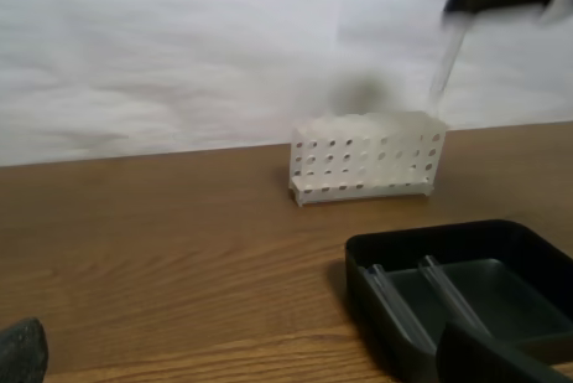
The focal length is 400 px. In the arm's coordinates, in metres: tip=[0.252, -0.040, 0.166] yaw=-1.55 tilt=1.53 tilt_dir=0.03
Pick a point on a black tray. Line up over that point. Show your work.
Black tray: at (548, 308)
Going straight down, the gripper lands: below the picture
Offset right in the picture ≈ 0.259 m
Offset up in the picture ≈ 0.194 m
Picture right, in the arm's axes = (cos(yaw), sin(yaw)) = (cos(-1.55), sin(-1.55)) = (0.021, -1.000)
Picture up, in the arm's axes = (-sin(yaw), cos(yaw)) = (1.000, 0.021)
Move = offset right · picture right + offset up · picture up = 0.259 · (0.021, -1.000) + 0.194 · (1.000, 0.021) = (0.199, -0.255) m
Goal = tip + move = (0.252, -0.040) + (0.199, -0.255) = (0.451, -0.295) m
Length of the move = √(0.199² + (-0.255)²) = 0.323 m
Lined up before the move (within 0.02 m)? 0.323 ≥ 0.02, so no
